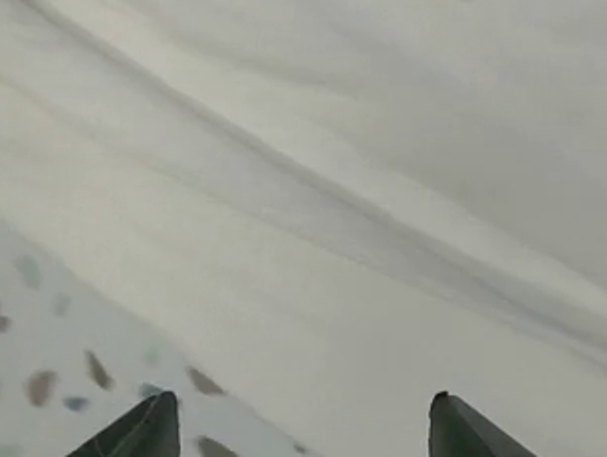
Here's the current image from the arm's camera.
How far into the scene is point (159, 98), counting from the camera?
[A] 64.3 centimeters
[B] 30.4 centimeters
B

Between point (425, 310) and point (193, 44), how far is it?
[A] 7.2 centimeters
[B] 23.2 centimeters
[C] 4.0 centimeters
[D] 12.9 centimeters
D

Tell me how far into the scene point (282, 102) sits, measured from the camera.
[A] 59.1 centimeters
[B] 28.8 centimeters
B

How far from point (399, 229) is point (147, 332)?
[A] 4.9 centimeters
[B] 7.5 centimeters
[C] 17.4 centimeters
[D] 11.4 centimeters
D

